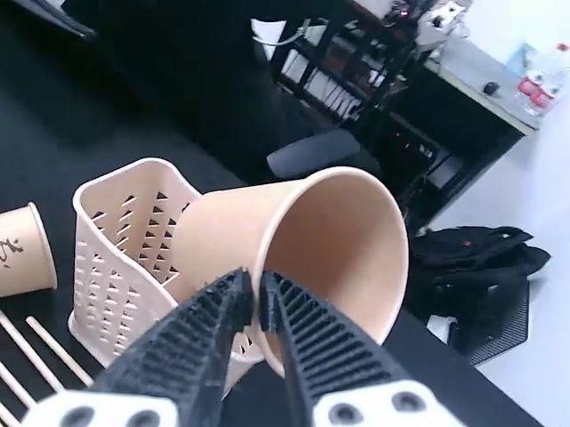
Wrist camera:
Operator: For this image, determine the depth of the spot at pixel x=14, y=106.
Robot: 0.447 m.
Operator: For this image, determine the depth of the spot at pixel x=175, y=85.
Robot: 0.574 m.
Operator: The spot at pixel x=281, y=388 vs the spot at pixel x=95, y=271, which is nearer the lens?
Robot: The spot at pixel x=95, y=271.
Operator: Let me know how far beyond the spot at pixel x=67, y=228 the spot at pixel x=70, y=67 sits along the viewing direction.
Robot: 0.138 m.
Operator: how far is it the spot at pixel x=70, y=67 to the spot at pixel x=67, y=228
Robot: 0.252 m.
Operator: what depth is the spot at pixel x=512, y=297 at
Robot: 1.097 m.
Operator: Give an estimate of the distance between the spot at pixel x=95, y=271 and the spot at pixel x=281, y=388.
Robot: 0.203 m.
